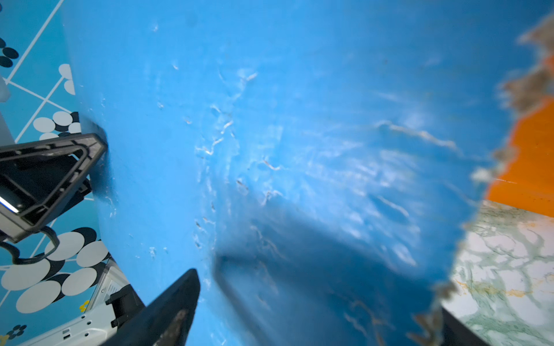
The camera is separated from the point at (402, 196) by 46 millimeters.
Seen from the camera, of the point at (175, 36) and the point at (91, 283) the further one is the point at (91, 283).
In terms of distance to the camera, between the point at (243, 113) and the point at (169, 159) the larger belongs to the point at (169, 159).
